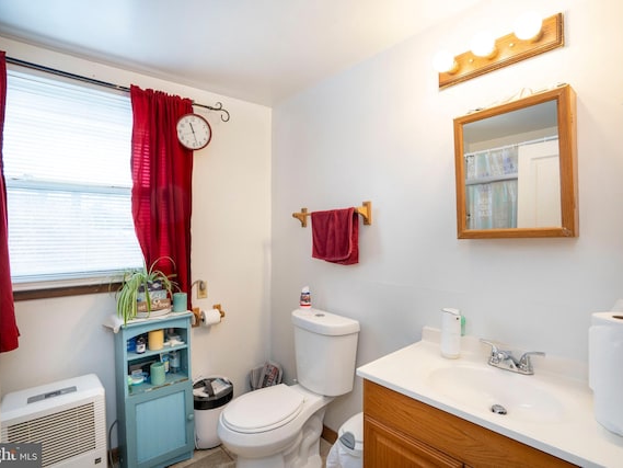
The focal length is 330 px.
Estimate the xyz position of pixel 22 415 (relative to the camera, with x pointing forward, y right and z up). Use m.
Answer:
(1.44, -1.24, -0.78)

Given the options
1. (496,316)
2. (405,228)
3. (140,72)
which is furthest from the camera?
(140,72)

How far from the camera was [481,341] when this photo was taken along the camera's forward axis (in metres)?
1.37

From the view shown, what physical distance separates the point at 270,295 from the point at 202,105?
4.76ft

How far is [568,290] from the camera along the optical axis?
117 cm

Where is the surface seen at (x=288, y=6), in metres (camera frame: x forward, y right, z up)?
(1.45, -0.10, 1.00)

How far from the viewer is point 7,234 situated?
1.51 m

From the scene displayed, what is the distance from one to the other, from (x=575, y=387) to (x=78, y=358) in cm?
230

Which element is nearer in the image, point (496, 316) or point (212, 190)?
point (496, 316)

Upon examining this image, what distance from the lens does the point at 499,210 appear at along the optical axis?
51.2 inches

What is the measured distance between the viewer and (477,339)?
1.39 m

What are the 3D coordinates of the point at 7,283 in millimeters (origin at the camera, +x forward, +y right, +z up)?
(1464, -1330, -216)

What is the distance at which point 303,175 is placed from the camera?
2300 millimetres

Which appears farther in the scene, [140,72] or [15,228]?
[140,72]

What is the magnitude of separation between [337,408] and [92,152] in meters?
2.08

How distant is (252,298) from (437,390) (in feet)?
5.21

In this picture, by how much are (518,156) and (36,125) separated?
2286 millimetres

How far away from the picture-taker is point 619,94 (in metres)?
1.07

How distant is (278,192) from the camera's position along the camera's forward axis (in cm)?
253

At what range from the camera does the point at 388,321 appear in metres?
1.75

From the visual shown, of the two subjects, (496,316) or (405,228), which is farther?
(405,228)

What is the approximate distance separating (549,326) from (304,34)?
169 cm

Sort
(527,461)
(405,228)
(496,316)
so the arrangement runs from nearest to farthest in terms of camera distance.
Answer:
(527,461), (496,316), (405,228)
